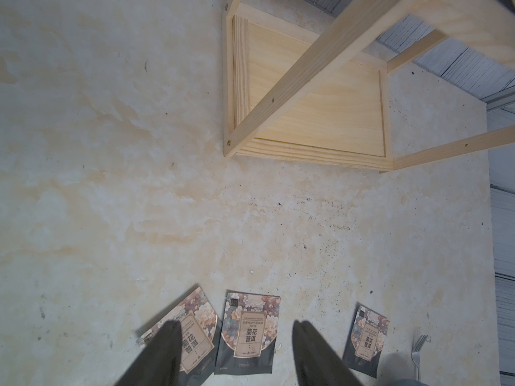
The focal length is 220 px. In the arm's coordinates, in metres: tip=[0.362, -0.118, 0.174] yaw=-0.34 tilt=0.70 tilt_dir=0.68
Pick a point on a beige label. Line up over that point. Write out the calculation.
Beige label: at (250, 334)
Spot straight below the gripper: (173, 268)
Offset right in the image ~ 0.097 m
Offset up in the image ~ -0.081 m
Image right, in the arm's axes = (cos(yaw), sin(yaw)) = (cos(-0.34), sin(-0.34)) = (0.943, -0.333)
Image up, in the arm's axes = (-sin(yaw), cos(yaw)) = (0.333, 0.943)
Move = offset right * image right + offset up * image up = 0.097 * (0.943, -0.333) + (-0.081) * (0.333, 0.943) = (0.064, -0.109) m
Target = tip + move = (0.362, -0.118) + (0.064, -0.109) = (0.426, -0.227) m
Length of the move = sqrt(0.064**2 + (-0.109)**2) = 0.126 m
Lined up already (within 0.02 m)? 0.126 >= 0.02, so no
